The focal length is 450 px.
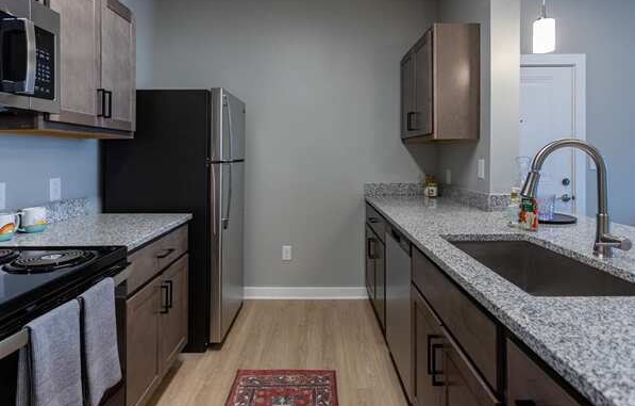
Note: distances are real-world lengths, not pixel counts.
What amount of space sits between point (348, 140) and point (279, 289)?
1.42 meters

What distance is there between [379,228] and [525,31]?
2.00 metres

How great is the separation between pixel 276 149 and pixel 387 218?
5.11 ft

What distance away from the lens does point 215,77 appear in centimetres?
379

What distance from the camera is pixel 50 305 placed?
4.04 feet

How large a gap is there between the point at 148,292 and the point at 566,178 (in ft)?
10.5

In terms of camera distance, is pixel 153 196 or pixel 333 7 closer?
pixel 153 196

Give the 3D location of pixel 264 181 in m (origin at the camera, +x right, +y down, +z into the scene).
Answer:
(-0.46, -0.18, 3.82)

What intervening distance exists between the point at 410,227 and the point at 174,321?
53.7 inches

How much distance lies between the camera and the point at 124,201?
9.02 feet

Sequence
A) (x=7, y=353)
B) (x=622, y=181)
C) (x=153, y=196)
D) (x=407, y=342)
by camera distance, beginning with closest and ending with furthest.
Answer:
(x=7, y=353) → (x=407, y=342) → (x=153, y=196) → (x=622, y=181)

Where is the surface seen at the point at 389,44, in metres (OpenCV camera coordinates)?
(0.61, -1.34, 3.80)

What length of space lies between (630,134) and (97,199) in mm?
4000

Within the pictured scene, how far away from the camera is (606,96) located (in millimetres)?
3585

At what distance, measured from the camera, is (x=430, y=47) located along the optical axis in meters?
2.84

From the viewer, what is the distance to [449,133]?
2.80 m

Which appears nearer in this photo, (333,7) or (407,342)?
(407,342)

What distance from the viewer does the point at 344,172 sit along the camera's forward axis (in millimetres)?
3851

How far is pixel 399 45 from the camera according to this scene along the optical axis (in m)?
3.79

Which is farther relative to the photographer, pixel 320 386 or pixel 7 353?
pixel 320 386

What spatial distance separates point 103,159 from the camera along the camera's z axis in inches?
110

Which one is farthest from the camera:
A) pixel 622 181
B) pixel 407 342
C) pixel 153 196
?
pixel 622 181

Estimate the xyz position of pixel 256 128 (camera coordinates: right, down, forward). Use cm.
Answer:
(-52, -63, 381)
